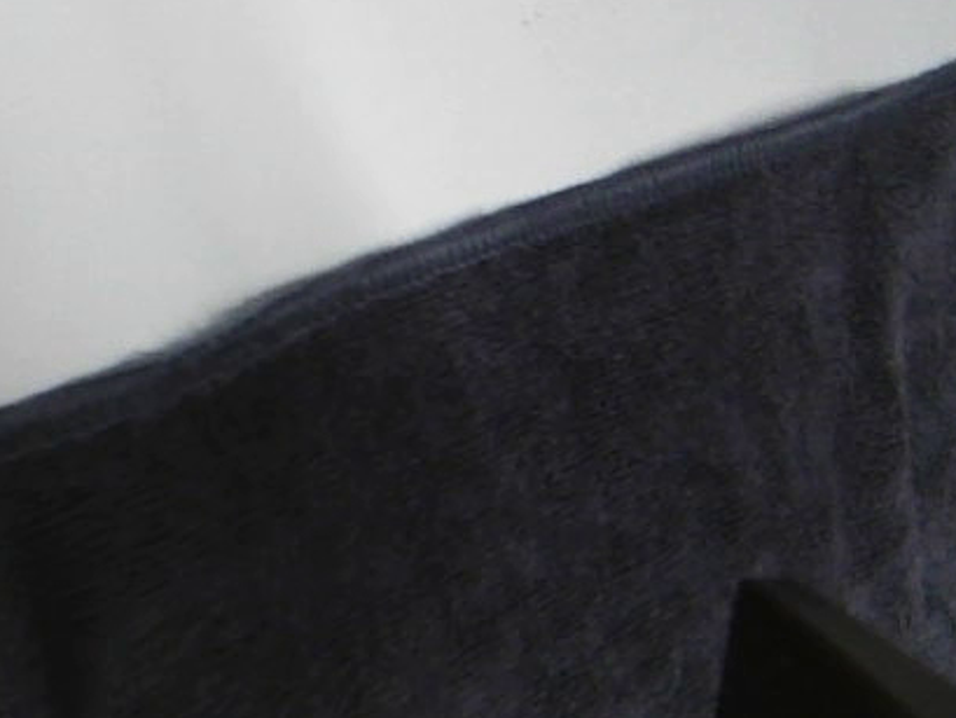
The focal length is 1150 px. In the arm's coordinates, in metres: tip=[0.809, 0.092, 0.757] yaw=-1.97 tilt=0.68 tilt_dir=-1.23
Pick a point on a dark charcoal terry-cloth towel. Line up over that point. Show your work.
Dark charcoal terry-cloth towel: pixel (354, 583)
Going straight down, the gripper lands at: (223, 627)
Offset right in the image ≈ 0.020 m
Offset up in the image ≈ 0.004 m
Image right, in the arm's axes = (cos(yaw), sin(yaw)) = (cos(-1.97), sin(-1.97)) = (-0.389, -0.921)
Image up, in the arm's axes = (-sin(yaw), cos(yaw)) = (0.921, -0.389)
Move = offset right * image right + offset up * image up = 0.020 * (-0.389, -0.921) + 0.004 * (0.921, -0.389) = (-0.004, -0.020) m
Target = tip + move = (0.809, 0.092) + (-0.004, -0.020) = (0.805, 0.072) m
Distance to move = sqrt((-0.004)^2 + (-0.020)^2) = 0.02040 m
Lined up to begin with (within 0.02 m)? 0.02040 >= 0.02, so no
